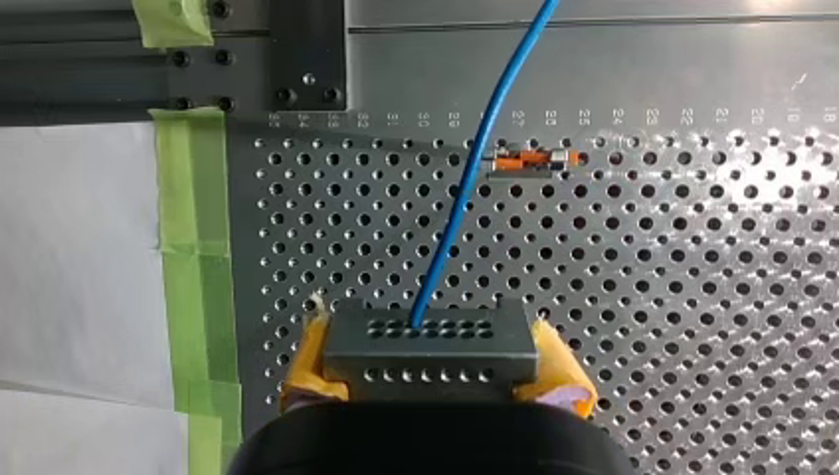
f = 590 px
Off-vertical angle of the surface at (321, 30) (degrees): 89
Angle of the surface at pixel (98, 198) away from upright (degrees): 89
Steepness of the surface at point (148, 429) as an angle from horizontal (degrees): 3
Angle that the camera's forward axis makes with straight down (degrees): 11
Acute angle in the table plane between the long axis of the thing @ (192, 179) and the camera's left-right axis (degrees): 90
